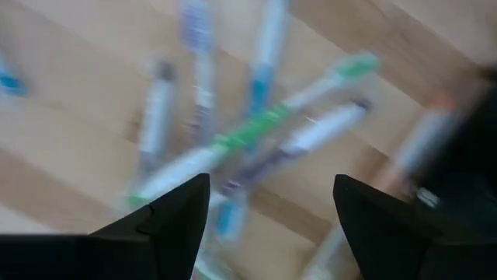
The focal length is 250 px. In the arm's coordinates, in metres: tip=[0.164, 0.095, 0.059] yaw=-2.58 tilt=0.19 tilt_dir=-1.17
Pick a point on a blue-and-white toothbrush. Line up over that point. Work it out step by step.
Blue-and-white toothbrush: pixel (272, 33)
Spot straight below the gripper: (260, 149)
Offset right in the image ≈ 0.008 m
Offset up in the image ≈ 0.078 m
Image right, in the arm's axes = (cos(yaw), sin(yaw)) = (cos(-2.58), sin(-2.58)) = (-0.846, -0.533)
Image up, in the arm's axes = (-sin(yaw), cos(yaw)) = (0.533, -0.846)
Move = offset right × image right + offset up × image up = 0.008 × (-0.846, -0.533) + 0.078 × (0.533, -0.846) = (0.035, -0.070) m
Target = tip + move = (0.164, 0.095) + (0.035, -0.070) = (0.199, 0.025) m
Length of the move = √(0.035² + (-0.070)²) = 0.078 m
Lined up to begin with (within 0.02 m)? 0.078 ≥ 0.02, so no
